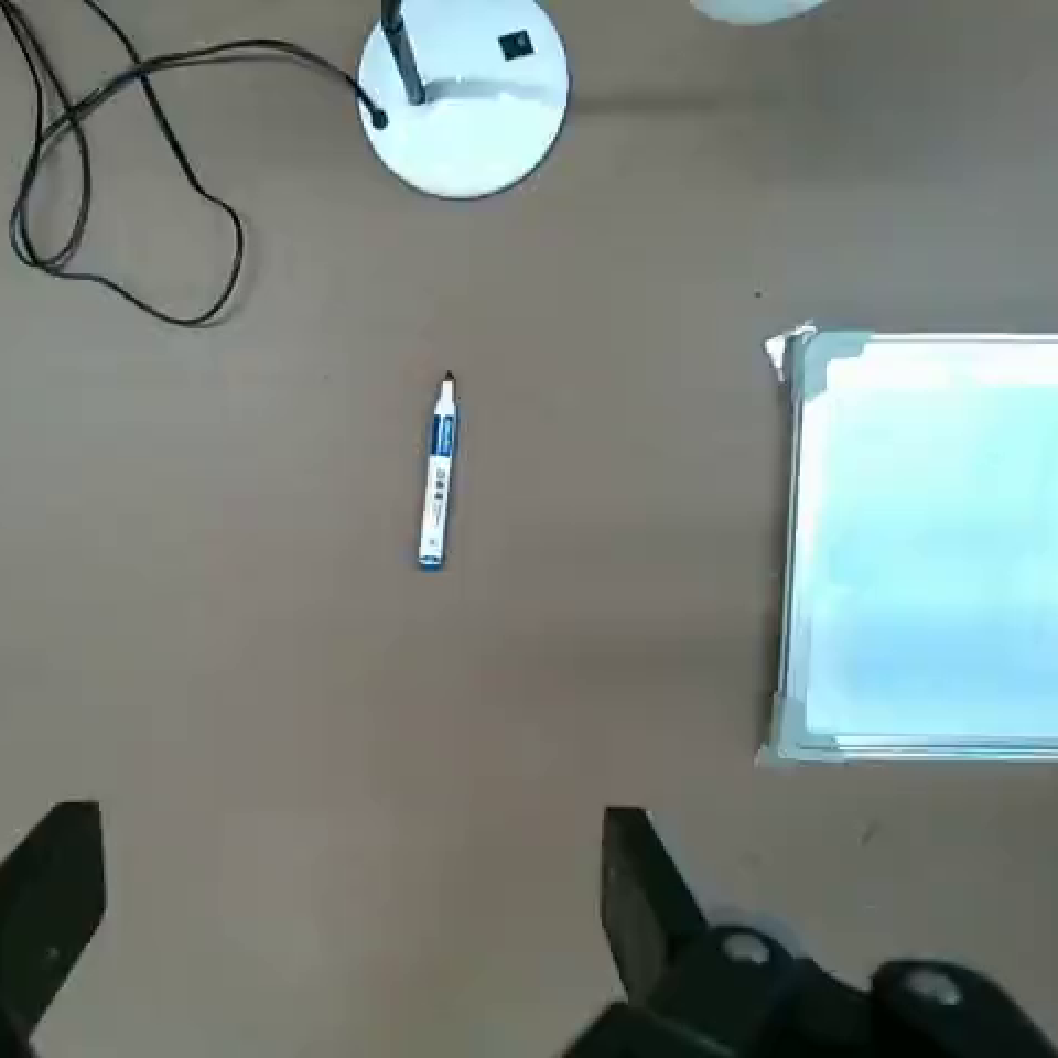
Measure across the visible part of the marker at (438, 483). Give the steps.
Real size ≈ 13.3 cm
Endpoints: (430, 567), (449, 374)
Apparent size = √((449 - 430)² + (567 - 374)²) = 194 px
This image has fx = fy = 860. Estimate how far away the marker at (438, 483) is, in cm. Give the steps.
Distance = focal length · real size / apparent size = 860 · 13.3 / 194 = 59.0 cm
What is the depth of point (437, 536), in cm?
59.4
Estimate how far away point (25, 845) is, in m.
0.122
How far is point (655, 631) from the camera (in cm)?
60.4
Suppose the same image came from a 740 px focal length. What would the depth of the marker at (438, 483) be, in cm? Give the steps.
Distance = focal length · real size / apparent size = 740 · 13.3 / 194 = 50.7 cm
